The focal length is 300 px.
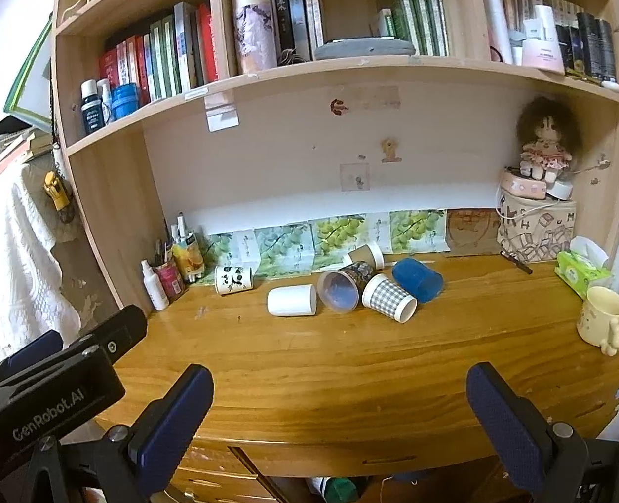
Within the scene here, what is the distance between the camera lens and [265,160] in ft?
2.44

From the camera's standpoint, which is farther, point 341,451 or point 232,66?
point 232,66

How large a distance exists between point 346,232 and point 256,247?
25.2 cm

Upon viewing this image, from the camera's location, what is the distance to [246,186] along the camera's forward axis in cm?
77.7

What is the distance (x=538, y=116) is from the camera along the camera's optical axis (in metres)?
0.54

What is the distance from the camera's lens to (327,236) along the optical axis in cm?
81.8

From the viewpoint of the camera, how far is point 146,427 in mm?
69

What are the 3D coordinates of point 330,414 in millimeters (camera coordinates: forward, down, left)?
(389, 231, -27)

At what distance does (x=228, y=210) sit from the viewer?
0.81 m

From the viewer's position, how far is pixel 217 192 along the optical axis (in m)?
0.79

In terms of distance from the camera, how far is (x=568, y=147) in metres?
0.51

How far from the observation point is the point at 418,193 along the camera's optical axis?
0.74 m

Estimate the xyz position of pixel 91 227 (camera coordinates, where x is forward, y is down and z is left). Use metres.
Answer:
(0.537, -0.063, 0.474)

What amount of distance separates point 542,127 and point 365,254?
0.56 m

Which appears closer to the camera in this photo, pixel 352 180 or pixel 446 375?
pixel 446 375

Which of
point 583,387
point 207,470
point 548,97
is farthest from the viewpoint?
point 548,97

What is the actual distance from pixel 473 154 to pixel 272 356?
670 mm

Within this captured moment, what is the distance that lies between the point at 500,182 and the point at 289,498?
3.257ft

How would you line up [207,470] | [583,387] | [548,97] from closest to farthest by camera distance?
[583,387], [207,470], [548,97]

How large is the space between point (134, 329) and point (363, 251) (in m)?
0.60

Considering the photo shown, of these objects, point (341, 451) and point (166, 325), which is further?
point (166, 325)

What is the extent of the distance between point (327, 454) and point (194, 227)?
693mm

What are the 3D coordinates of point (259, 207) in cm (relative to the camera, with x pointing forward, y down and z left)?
(79.9, -11.8, 13.2)
